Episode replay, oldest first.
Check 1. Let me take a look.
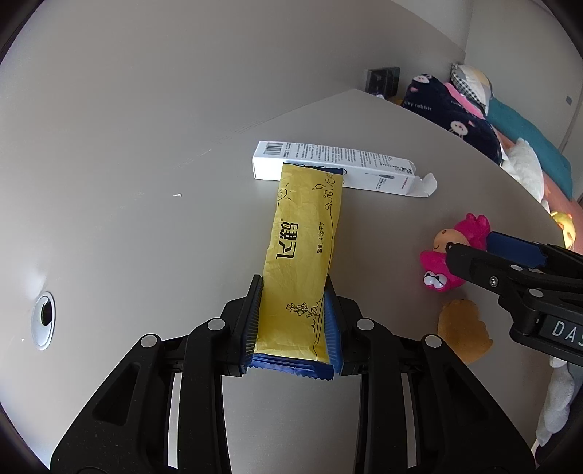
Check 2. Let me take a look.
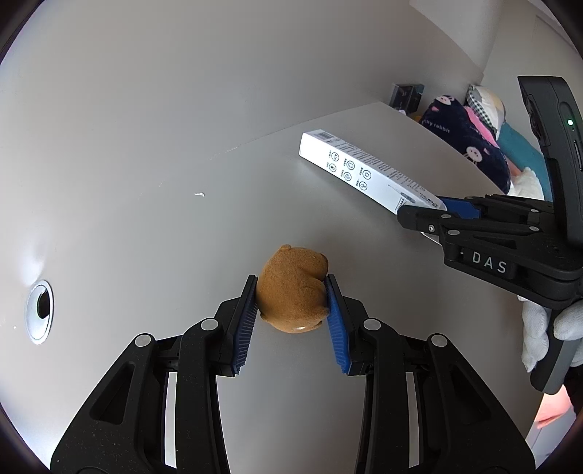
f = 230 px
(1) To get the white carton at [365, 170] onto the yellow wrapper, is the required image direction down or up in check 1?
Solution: down
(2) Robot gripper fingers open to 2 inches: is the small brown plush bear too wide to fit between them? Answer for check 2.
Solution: no
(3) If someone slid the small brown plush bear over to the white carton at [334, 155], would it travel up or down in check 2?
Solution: up
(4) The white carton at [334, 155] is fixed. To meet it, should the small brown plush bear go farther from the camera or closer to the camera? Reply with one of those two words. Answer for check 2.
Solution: farther
